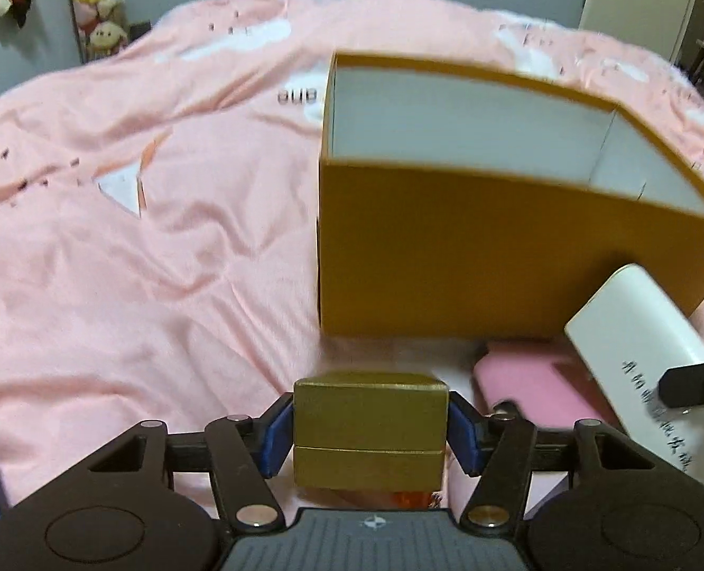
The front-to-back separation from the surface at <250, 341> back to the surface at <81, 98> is fourteen centimetres.
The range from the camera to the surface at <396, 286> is twenty-one centimetres.
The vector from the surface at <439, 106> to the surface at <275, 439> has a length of thirty-three centimetres.
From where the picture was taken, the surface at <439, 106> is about thirty-four centimetres away.
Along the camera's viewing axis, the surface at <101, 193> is twenty-eight centimetres out.
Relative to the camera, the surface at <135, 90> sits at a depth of thirty-nine centimetres.
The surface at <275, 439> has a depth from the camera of eleven centimetres.
